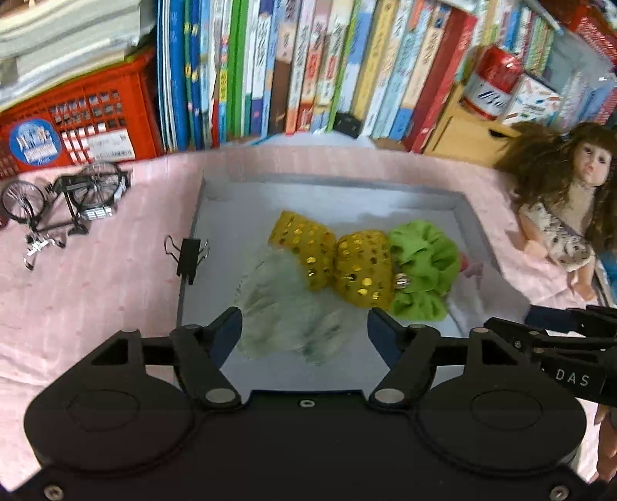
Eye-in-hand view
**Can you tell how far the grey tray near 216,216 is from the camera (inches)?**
10.5 in

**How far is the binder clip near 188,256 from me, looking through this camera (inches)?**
8.3 in

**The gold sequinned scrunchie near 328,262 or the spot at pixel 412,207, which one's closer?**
The gold sequinned scrunchie near 328,262

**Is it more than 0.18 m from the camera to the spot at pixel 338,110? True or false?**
True

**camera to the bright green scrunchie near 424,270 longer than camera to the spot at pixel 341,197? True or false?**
False

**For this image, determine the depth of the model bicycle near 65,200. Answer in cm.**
23.9 cm

